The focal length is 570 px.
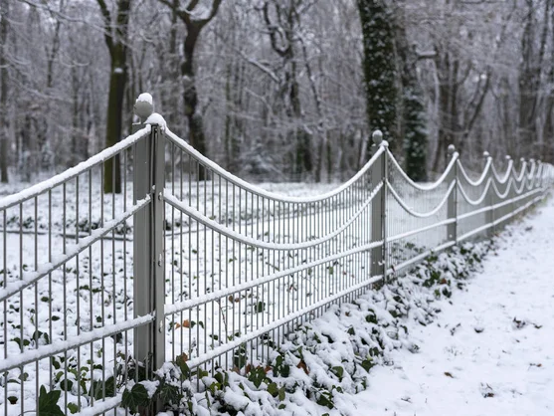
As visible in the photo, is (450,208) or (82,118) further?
(82,118)

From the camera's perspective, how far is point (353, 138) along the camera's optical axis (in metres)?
37.5

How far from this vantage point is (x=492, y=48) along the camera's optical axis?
69.7ft

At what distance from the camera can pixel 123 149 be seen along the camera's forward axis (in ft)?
9.19

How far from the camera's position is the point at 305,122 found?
961 inches

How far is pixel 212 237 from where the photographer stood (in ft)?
11.4

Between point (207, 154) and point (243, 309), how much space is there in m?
16.8

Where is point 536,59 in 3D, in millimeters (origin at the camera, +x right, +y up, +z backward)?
(14804, 8479, -32487)

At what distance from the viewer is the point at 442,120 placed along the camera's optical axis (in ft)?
83.8

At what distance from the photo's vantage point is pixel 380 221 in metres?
6.39

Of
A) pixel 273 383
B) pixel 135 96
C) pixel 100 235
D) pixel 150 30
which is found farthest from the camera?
pixel 135 96

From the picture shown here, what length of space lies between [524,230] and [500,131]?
39960 millimetres

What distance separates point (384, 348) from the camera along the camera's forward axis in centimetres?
505

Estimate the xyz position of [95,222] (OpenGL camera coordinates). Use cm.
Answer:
(-327, -26, -1028)

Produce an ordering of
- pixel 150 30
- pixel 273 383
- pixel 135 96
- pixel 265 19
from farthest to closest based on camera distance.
1. pixel 135 96
2. pixel 265 19
3. pixel 150 30
4. pixel 273 383

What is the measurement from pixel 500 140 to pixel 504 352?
162 feet

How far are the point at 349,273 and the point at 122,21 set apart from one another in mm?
12378

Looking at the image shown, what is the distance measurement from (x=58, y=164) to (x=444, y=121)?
27789 mm

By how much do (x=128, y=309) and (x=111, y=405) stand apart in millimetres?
2867

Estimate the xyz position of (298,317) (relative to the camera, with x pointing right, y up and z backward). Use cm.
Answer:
(18, -91, -471)

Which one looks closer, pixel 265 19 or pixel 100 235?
pixel 100 235

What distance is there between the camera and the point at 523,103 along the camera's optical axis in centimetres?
3358

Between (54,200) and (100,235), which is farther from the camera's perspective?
(54,200)
